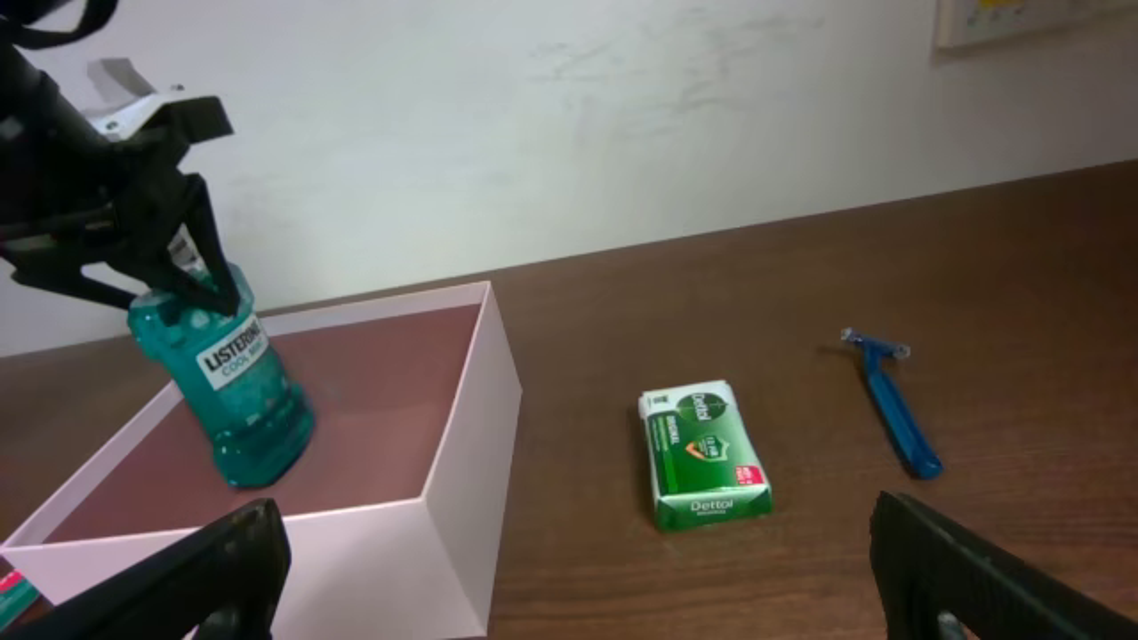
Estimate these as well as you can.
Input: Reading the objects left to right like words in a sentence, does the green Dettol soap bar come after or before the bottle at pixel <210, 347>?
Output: after
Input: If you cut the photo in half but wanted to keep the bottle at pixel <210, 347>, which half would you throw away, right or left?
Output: right
